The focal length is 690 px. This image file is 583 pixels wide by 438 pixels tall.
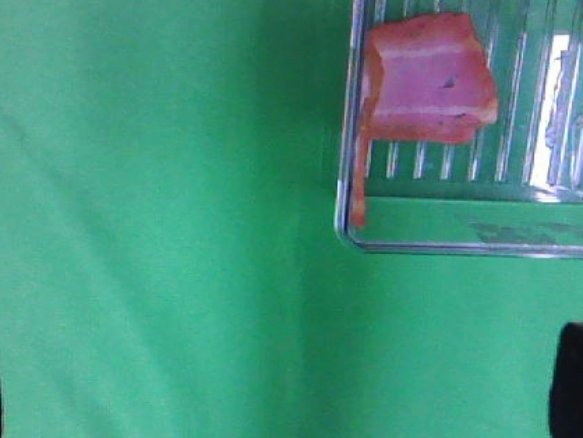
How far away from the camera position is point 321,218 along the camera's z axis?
278 millimetres

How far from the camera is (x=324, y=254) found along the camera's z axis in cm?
28.2

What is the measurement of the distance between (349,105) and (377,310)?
0.10 metres

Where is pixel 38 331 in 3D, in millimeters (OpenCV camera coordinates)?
(-102, 45, 277)

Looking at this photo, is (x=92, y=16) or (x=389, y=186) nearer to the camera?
(x=92, y=16)

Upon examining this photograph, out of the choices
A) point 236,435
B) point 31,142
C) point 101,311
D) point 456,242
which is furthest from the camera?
point 236,435

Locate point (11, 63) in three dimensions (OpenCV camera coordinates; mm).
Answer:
(-102, -57, 249)

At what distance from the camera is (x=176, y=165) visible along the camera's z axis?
265 millimetres

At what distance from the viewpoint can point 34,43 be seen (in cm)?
24.8

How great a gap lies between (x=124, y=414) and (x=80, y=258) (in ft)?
0.23

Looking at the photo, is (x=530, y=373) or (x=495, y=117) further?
(x=530, y=373)

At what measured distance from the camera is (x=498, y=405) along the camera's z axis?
31.1 cm

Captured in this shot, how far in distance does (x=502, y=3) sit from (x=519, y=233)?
8.8 centimetres

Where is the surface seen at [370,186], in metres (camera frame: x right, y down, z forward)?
(0.032, -0.013, 0.276)

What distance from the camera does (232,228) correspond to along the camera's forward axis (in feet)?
0.90

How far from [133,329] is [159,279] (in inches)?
0.95

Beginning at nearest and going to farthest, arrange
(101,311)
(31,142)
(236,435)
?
(31,142) < (101,311) < (236,435)

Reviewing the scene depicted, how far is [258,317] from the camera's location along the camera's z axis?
0.29 m

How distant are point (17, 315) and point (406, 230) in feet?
0.53

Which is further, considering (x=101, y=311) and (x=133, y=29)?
(x=101, y=311)

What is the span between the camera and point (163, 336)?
0.28m

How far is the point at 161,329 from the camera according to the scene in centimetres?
28.3

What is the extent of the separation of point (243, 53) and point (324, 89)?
0.03 meters
